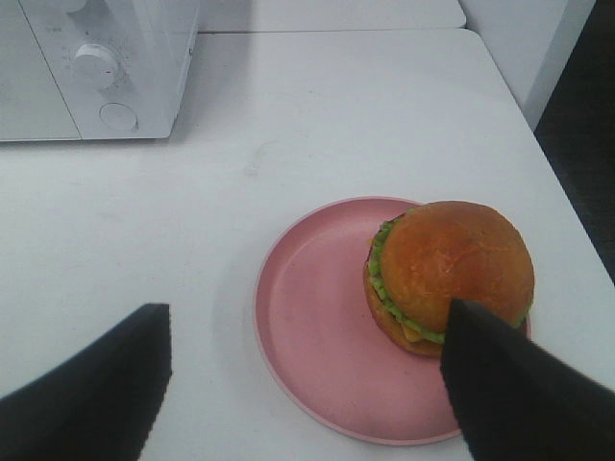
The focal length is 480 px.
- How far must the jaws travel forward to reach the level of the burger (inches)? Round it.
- 7 in
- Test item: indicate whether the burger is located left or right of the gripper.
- right
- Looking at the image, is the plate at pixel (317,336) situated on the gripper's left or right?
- right
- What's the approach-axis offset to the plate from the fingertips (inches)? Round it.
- 8 in
